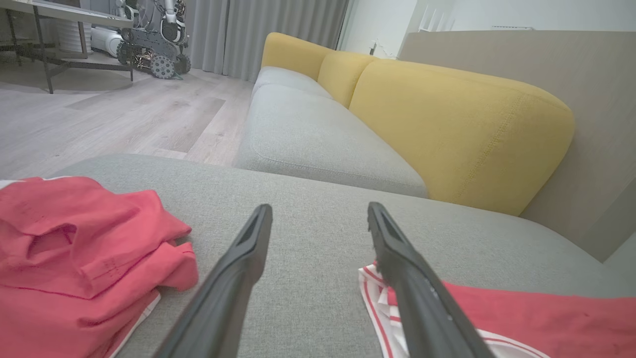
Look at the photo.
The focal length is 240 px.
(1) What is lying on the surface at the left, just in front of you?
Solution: A crumpled piece of fabric is lying on the sofa seat at the left.
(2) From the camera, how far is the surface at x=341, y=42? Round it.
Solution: 309 cm
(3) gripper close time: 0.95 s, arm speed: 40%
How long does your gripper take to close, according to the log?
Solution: Your gripper takes 0.95 s to close.
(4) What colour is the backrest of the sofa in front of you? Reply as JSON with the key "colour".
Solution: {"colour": "yellow"}
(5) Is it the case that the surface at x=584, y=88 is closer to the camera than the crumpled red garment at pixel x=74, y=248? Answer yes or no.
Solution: No
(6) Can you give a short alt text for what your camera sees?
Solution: A gripper hovers over a sofa seat with cloth on either side, with a wheeled machine in the background.
